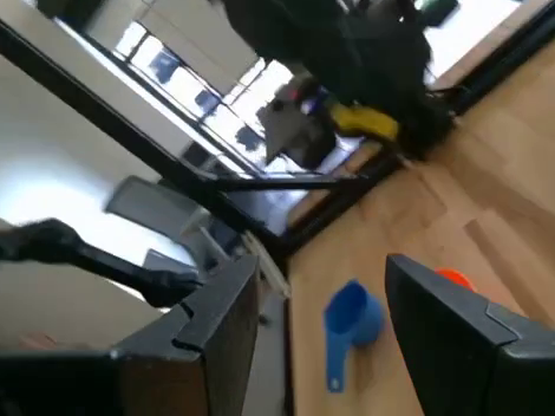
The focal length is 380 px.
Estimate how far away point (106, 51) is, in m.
3.13
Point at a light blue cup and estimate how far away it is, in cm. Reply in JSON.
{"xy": [363, 326], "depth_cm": 47.3}
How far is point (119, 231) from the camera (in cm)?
203.6
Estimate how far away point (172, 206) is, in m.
2.10
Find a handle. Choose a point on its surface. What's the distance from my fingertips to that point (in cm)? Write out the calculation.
Where the fingertips would meet: at (328, 269), depth ≈ 10.9 cm
Handle: at (337, 344), depth ≈ 47.5 cm
Forward = object depth - fingertip depth = 47.5 - 10.9 = 36.6 cm
Right of the fingertips ≈ 4.6 cm
Down from the fingertips ≈ 15.6 cm
Straight-line distance = √(forward² + right² + down²) = √(36.6² + 4.6² + 15.6²) = 40.1 cm
